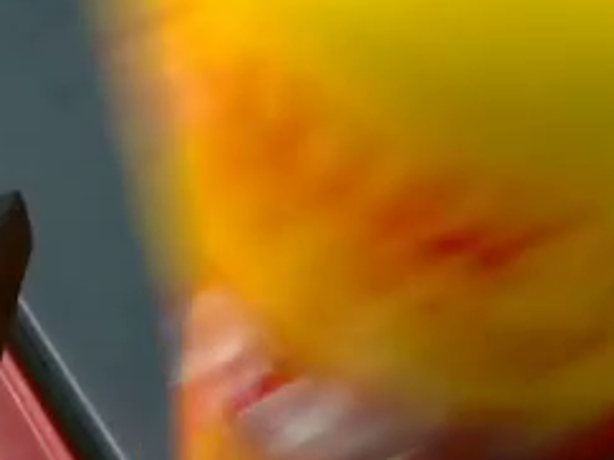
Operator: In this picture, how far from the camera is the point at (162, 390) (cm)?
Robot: Approximately 24.1 centimetres.
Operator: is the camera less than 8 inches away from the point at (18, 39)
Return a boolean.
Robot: false
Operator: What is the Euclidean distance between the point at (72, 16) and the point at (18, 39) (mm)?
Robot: They're about 23 millimetres apart.
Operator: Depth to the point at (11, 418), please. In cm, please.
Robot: Somewhere near 24.2 centimetres.
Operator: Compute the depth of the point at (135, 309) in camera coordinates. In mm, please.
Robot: Depth: 256 millimetres.
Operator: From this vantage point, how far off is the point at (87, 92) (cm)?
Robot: That's 30.7 centimetres.
